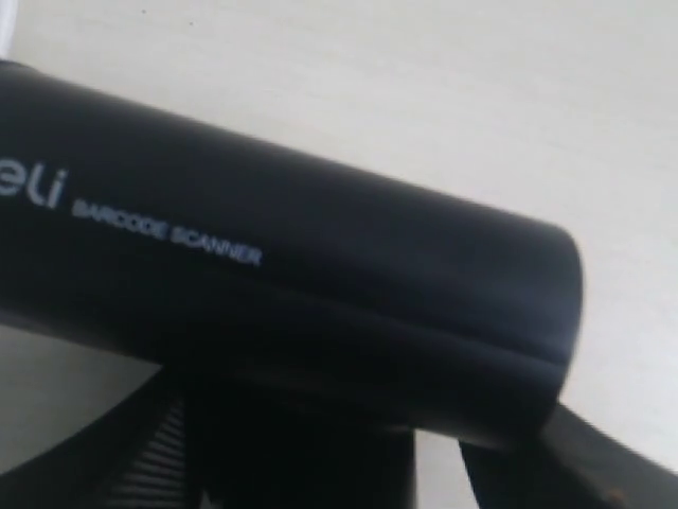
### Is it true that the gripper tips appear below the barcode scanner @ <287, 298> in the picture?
Yes.

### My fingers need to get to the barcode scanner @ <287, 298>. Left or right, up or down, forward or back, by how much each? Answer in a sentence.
Move 0.3 inches left, 1.7 inches up and 1.6 inches back.

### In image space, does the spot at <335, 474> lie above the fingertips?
No.

